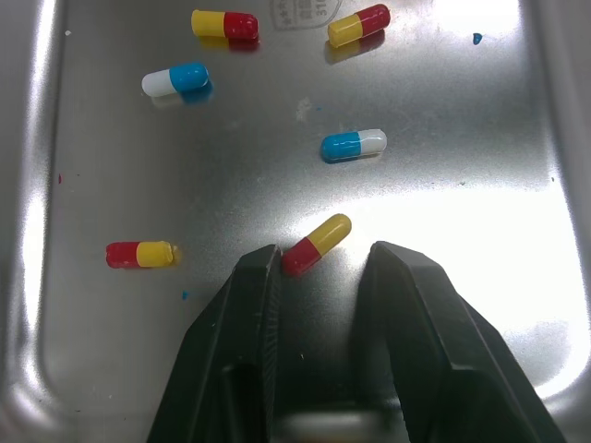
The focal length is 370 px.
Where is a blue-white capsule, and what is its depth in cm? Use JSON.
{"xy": [187, 77], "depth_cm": 11.0}
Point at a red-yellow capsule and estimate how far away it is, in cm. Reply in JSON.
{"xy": [327, 235], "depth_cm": 9.9}
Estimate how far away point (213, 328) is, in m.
0.067
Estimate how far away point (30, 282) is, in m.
0.104
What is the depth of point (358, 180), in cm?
10.5
